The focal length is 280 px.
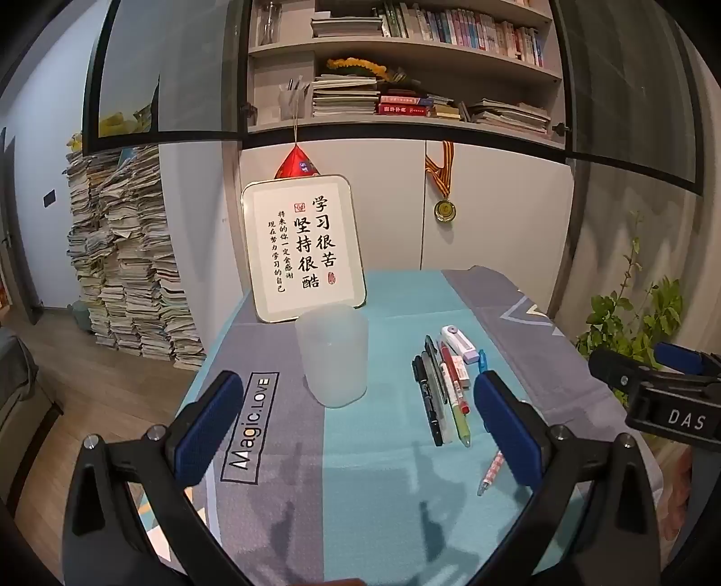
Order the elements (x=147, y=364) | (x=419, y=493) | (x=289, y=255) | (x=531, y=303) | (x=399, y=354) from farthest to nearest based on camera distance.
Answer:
(x=147, y=364) > (x=531, y=303) > (x=289, y=255) > (x=399, y=354) > (x=419, y=493)

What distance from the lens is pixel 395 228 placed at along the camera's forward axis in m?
0.76

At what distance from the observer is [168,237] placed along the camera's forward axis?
0.77 metres

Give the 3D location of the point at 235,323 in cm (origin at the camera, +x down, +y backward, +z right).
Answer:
(5.0, -43.6, -21.7)

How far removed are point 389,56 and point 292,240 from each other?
0.72 meters

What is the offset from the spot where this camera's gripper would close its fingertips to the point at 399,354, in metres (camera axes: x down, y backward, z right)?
(0.048, -0.243, 0.052)

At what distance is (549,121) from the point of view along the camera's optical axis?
2.165 ft

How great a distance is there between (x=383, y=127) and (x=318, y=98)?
21.1 centimetres

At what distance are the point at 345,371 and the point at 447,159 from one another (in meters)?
0.64

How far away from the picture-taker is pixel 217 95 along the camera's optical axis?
495 mm

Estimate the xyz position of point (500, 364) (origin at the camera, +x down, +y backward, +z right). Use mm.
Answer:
(98, -342, 192)

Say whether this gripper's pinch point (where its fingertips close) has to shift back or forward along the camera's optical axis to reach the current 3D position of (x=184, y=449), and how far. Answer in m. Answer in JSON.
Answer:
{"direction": "back", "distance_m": 0.073}

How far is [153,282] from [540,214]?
1418 millimetres

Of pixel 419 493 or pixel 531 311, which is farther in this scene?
pixel 531 311

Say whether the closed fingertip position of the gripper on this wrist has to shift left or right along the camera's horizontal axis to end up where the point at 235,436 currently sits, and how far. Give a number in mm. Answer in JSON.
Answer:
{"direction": "left", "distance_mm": 136}

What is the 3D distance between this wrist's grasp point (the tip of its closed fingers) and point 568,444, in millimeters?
97

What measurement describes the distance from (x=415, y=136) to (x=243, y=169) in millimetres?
487

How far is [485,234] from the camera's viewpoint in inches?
30.04

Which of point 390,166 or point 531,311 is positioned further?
point 390,166

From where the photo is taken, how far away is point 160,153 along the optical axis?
57.0 cm

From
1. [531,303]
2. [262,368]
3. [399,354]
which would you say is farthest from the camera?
[531,303]

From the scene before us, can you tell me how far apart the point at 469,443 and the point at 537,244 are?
2.556 feet

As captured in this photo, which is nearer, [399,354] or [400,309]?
[399,354]

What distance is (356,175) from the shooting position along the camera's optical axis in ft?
2.26

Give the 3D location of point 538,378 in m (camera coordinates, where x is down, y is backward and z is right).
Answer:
(0.116, -0.309, 0.241)

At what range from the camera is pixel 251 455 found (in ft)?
0.74

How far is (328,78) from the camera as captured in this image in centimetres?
63.0
